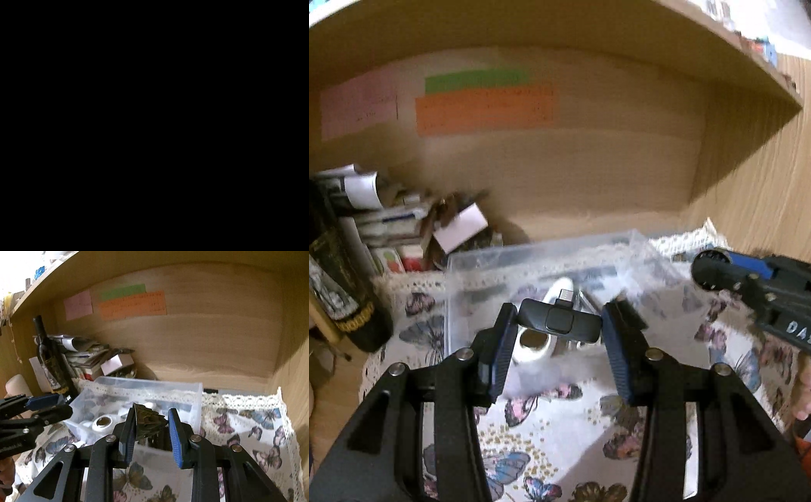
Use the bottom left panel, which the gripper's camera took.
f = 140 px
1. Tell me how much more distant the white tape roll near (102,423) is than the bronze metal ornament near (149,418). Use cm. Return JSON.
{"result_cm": 12.3}
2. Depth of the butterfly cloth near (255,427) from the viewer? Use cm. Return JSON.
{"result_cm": 21.8}
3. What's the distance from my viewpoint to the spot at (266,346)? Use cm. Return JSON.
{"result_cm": 26.1}
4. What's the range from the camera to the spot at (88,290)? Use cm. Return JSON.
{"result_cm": 33.3}
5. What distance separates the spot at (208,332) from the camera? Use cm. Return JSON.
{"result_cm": 30.8}
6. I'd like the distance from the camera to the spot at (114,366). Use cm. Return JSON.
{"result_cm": 36.0}
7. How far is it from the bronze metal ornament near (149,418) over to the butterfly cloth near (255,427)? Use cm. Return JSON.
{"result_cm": 25.0}
